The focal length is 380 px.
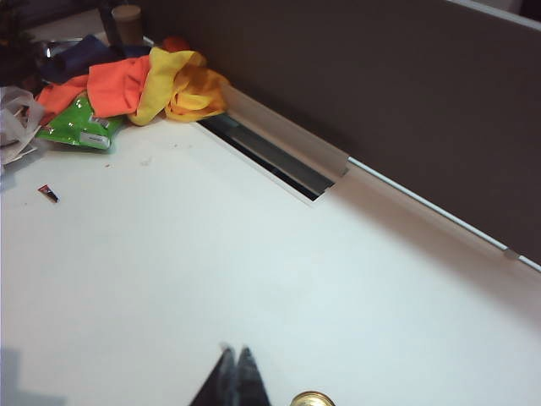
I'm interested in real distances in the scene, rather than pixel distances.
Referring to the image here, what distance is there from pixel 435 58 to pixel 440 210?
0.950ft

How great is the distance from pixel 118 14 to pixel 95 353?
85.6cm

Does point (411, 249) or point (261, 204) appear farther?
point (261, 204)

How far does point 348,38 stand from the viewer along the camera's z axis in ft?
2.04

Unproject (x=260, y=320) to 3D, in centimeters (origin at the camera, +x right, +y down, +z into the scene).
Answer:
(-2.1, 17.4, 56.1)

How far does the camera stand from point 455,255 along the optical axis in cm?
65.0

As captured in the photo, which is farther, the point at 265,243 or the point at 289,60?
the point at 289,60

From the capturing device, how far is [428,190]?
2.238ft

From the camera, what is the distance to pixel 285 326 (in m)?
0.56

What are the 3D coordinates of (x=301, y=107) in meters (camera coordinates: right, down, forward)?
(0.053, -0.193, 0.791)

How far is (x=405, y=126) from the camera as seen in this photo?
64.0 centimetres

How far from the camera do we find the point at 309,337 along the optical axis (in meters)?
0.55

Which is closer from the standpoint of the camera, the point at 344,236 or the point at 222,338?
the point at 222,338

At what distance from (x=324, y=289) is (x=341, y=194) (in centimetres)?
21.2

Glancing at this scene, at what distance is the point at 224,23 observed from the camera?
80.8 cm

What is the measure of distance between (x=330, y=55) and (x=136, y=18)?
0.62 metres

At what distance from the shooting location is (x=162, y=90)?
33.11 inches
